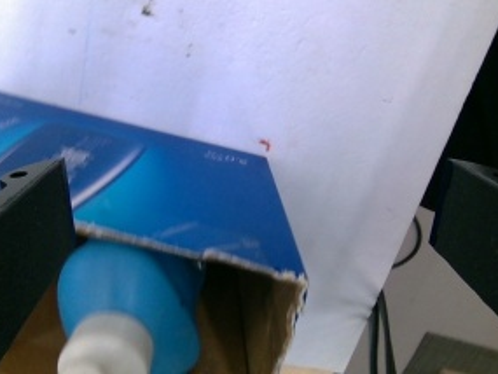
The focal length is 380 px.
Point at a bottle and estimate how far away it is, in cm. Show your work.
Location: (130, 287)
Opposite edges: (60, 306), (194, 306)
Span in pixels = 194 − 60 = 134 px
Real span ≈ 5.7 cm
Depth = focal length × real span ÷ span in pixels = 380 × 5.7 ÷ 134 = 16.2 cm
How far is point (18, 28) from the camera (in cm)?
28.1
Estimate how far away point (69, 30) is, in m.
0.28
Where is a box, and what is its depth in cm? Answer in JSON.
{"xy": [175, 194], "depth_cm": 19.8}
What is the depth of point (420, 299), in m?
1.18
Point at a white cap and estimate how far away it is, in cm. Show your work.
Location: (109, 348)
Opposite edges: (67, 343), (152, 343)
Span in pixels = 152 − 67 = 85 px
Real span ≈ 3.1 cm
Depth = focal length × real span ÷ span in pixels = 380 × 3.1 ÷ 85 = 13.9 cm
